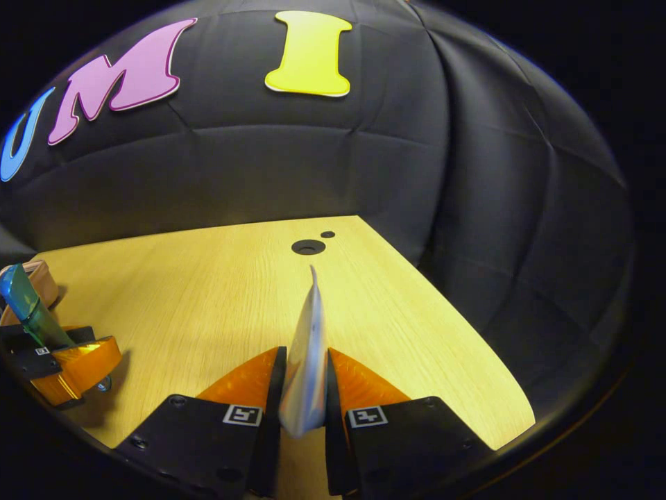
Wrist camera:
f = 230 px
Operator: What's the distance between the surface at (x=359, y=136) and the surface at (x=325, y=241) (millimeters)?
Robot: About 263 millimeters, straight-line.
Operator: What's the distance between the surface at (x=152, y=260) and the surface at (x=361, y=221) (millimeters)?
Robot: About 448 millimeters, straight-line.
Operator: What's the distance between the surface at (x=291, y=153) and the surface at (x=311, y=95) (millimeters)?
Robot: About 144 millimeters, straight-line.
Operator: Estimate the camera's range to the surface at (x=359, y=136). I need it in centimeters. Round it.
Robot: 41 centimeters from the camera.
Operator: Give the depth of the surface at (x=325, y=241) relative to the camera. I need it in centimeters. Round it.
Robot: Around 41 centimeters.
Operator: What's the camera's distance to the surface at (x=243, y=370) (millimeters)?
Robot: The camera is 101 millimeters from the surface at (x=243, y=370).
